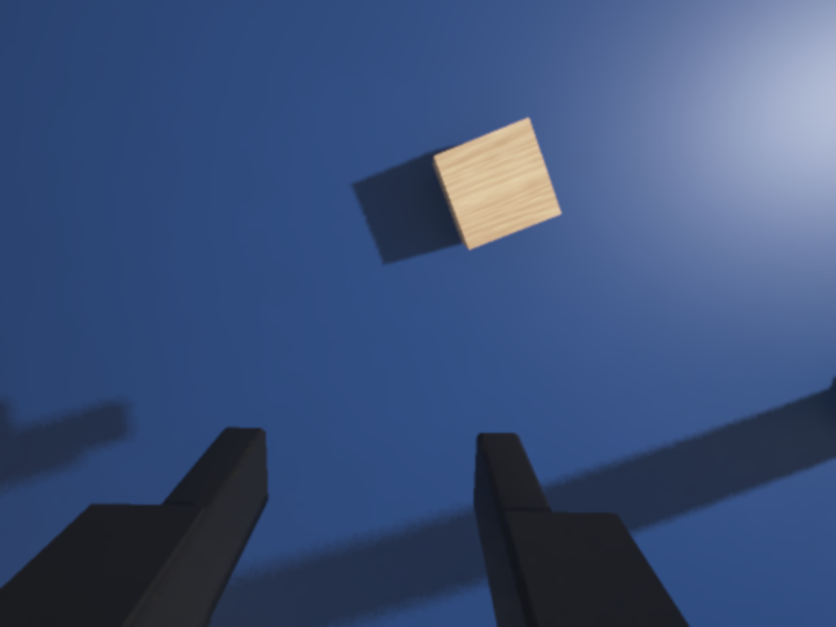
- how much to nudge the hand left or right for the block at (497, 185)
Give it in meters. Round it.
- 0.05m right
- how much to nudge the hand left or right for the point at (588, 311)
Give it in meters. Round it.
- 0.12m right
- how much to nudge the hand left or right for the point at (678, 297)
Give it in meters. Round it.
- 0.18m right
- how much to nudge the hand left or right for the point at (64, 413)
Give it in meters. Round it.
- 0.22m left
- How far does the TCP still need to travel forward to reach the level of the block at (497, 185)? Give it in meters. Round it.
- ~0.16m
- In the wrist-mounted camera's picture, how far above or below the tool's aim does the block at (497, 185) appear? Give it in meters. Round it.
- 0.08m up
